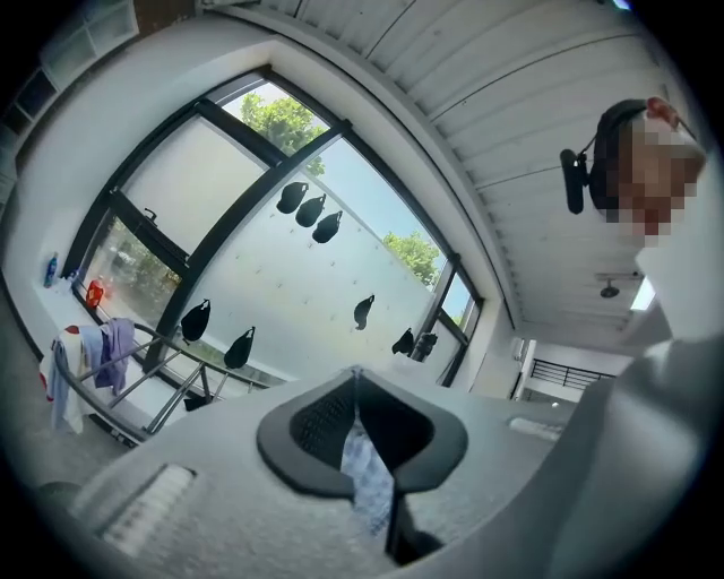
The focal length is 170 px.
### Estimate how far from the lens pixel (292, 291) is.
About 1.03 meters.

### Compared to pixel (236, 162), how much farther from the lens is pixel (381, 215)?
I'd say 0.56 meters.

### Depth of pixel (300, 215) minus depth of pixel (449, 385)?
About -0.82 meters.

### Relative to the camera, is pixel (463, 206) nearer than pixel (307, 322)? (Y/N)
N

